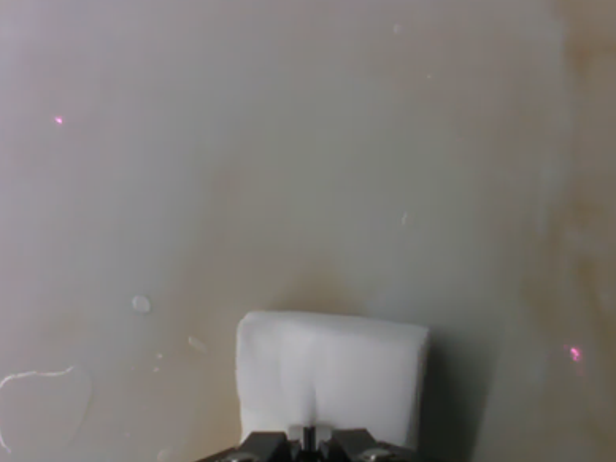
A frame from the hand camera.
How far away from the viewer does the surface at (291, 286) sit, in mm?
280

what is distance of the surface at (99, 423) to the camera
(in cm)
28.7

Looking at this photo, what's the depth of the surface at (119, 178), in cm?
28.9

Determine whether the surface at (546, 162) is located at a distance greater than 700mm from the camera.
No.

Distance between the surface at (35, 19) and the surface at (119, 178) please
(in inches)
2.9

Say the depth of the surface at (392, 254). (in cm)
27.7

